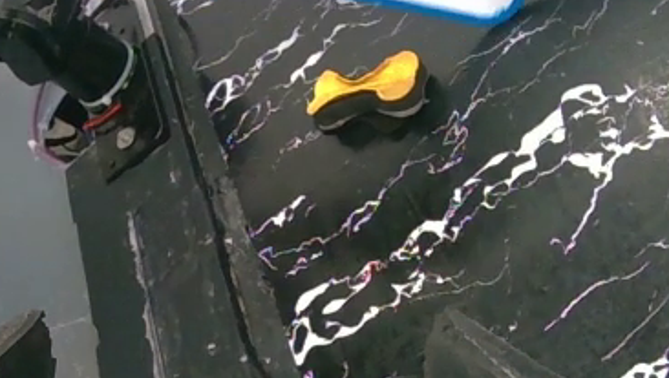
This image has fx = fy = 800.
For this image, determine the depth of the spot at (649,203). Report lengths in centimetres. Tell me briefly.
Depth: 37.8 centimeters.

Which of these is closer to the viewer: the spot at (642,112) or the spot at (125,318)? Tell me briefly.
The spot at (642,112) is closer.

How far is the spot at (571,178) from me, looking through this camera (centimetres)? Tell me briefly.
Maybe 40.5 centimeters.

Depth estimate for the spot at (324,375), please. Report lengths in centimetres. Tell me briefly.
Roughly 43.6 centimeters.

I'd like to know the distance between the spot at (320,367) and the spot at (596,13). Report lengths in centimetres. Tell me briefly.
My estimate is 24.0 centimeters.

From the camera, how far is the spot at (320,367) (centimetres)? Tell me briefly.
Approximately 44.0 centimeters.

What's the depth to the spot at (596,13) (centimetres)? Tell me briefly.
43.8 centimeters from the camera.

